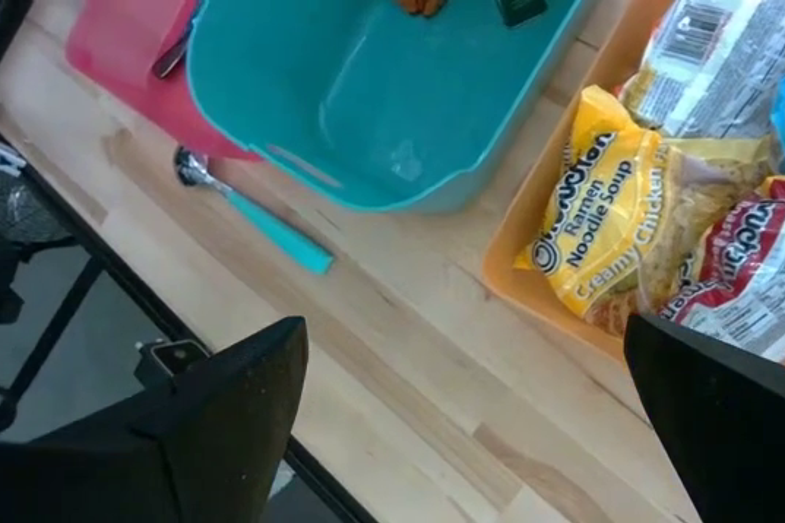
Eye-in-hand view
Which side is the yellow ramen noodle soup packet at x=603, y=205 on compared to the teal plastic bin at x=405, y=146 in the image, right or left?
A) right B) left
A)
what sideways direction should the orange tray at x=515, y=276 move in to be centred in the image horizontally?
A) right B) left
B)
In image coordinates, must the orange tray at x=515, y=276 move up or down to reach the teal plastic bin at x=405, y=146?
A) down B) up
B)
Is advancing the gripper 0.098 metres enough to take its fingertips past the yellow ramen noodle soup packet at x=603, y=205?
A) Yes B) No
B)
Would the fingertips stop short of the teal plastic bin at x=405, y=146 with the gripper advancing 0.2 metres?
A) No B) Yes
B)
